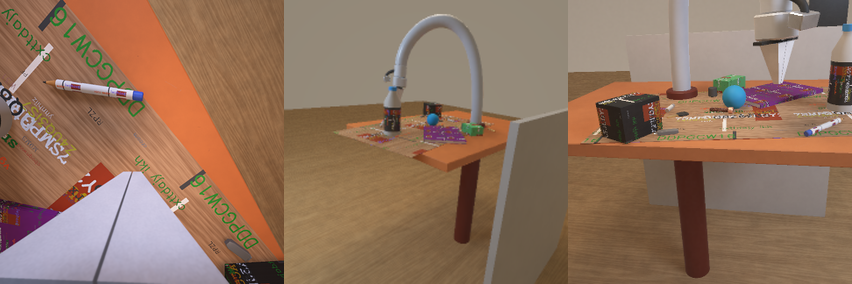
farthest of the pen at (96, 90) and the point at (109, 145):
The point at (109, 145).
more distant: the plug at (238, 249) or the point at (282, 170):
The point at (282, 170).
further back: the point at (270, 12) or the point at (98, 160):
The point at (270, 12).
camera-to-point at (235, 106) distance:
792 millimetres.
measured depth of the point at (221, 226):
212 millimetres.
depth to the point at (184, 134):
187 millimetres.
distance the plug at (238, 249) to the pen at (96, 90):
298 millimetres.
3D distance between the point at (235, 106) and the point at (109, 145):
850 millimetres.
